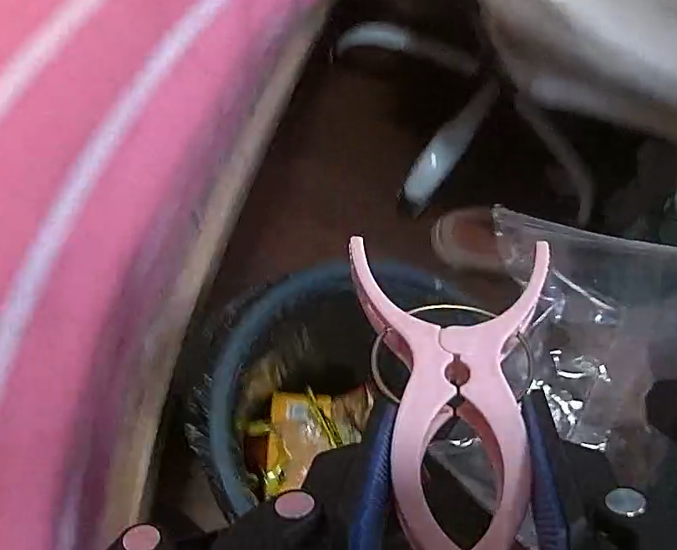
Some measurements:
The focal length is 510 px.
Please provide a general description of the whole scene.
A gripper with dark blue fingers holds a pink plastic clip in the foreground. Behind it, a round bin containing colourful packaging stands on a brown floor, with clear plastic to the right and a pink surface with pale stripes to the left. The pale legs of a piece of furniture are blurred in the background.
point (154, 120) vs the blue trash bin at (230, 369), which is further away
blue trash bin at (230, 369)
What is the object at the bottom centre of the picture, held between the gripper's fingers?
A pink plastic clip.
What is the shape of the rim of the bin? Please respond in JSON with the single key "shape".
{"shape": "round"}
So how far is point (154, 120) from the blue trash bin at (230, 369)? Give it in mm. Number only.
176
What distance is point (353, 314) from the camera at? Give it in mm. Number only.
477
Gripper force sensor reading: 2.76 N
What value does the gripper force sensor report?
2.76 N
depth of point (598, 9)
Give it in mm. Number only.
430
